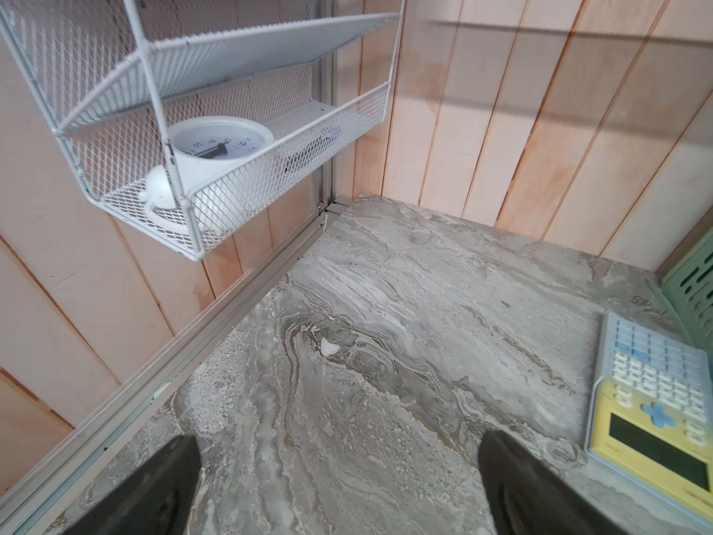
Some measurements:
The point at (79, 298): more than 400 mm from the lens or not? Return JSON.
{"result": false}
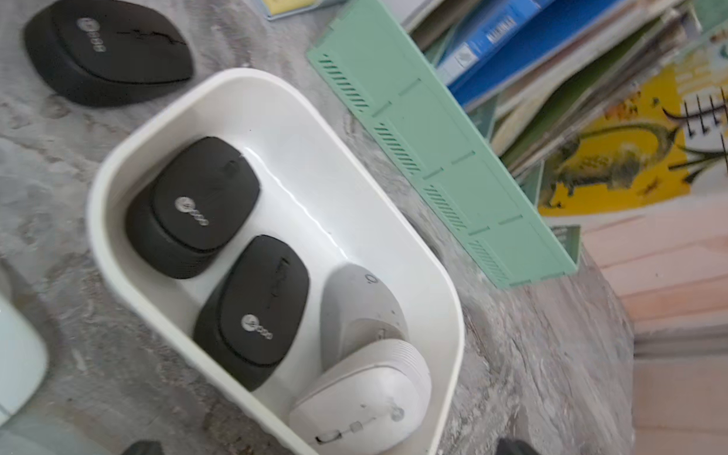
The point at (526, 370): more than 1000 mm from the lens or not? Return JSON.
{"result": false}
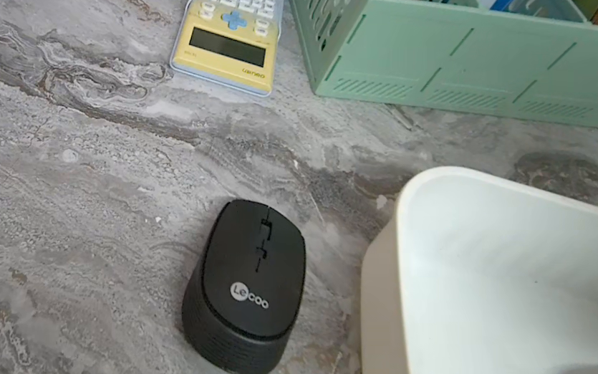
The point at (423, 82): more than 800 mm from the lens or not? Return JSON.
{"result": false}
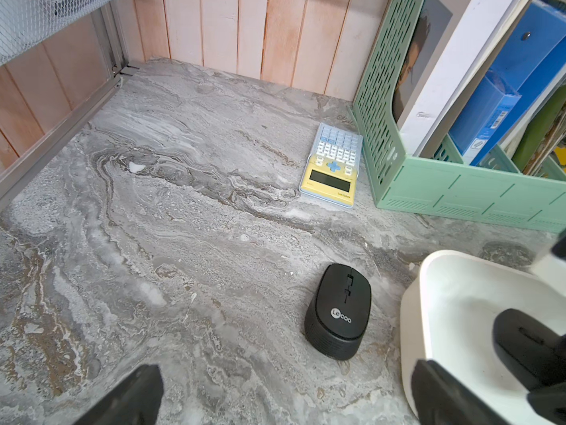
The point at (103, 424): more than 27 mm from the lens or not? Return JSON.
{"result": true}
